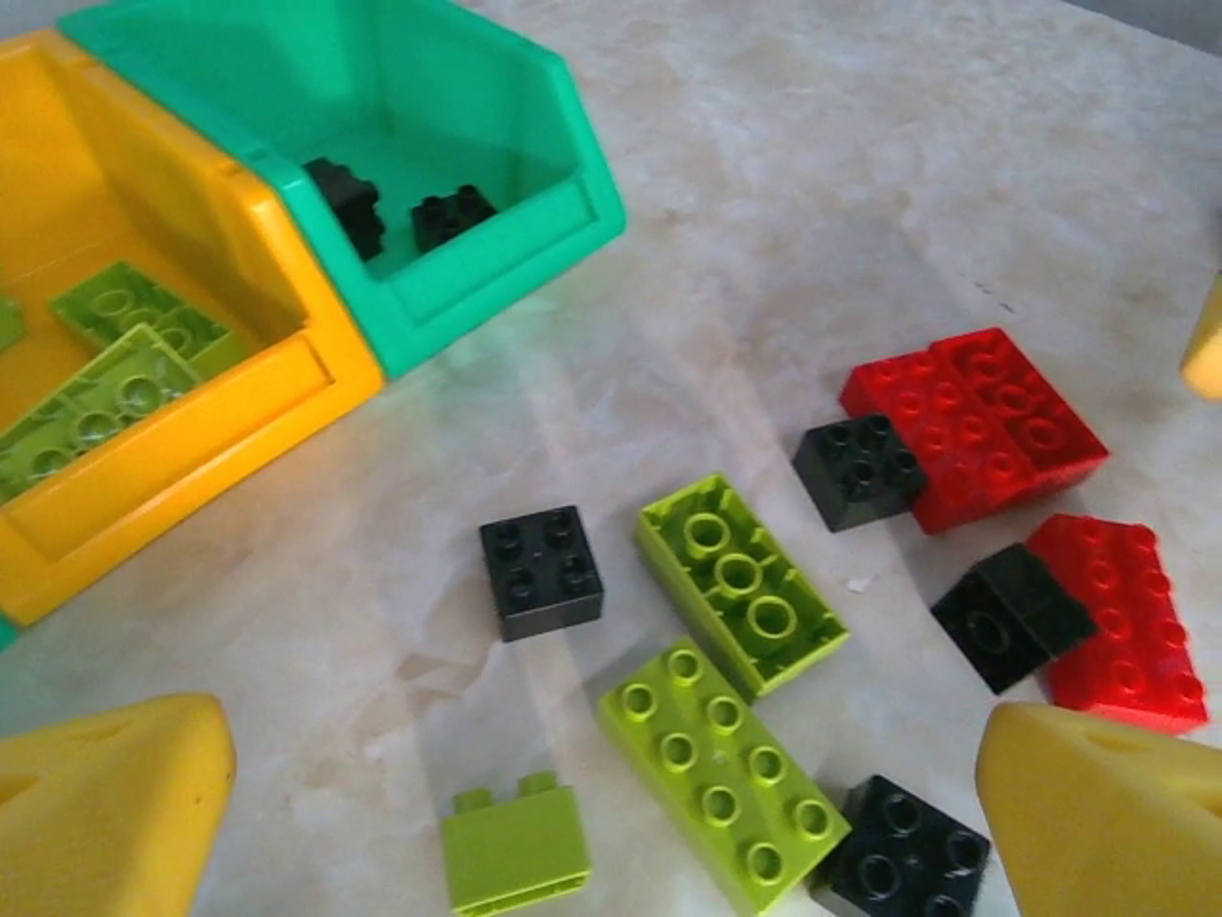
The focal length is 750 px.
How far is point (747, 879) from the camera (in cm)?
17.6
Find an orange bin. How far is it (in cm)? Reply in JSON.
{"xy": [107, 182], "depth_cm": 30.3}
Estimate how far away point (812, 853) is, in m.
0.18
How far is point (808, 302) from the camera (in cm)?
32.2
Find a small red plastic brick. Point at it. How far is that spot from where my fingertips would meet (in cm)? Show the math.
Where the fingertips would meet: at (604, 739), depth ≈ 9.4 cm
Small red plastic brick: at (978, 472), depth ≈ 24.8 cm
Ahead = object depth - fingertip depth = 24.8 - 9.4 = 15.4 cm
Right of the fingertips ≈ 12.6 cm
Down from the fingertips ≈ -3.2 cm
Distance = √(ahead² + right² + down²) = √(15.4² + 12.6² + (-3.2)²) = 20.2 cm
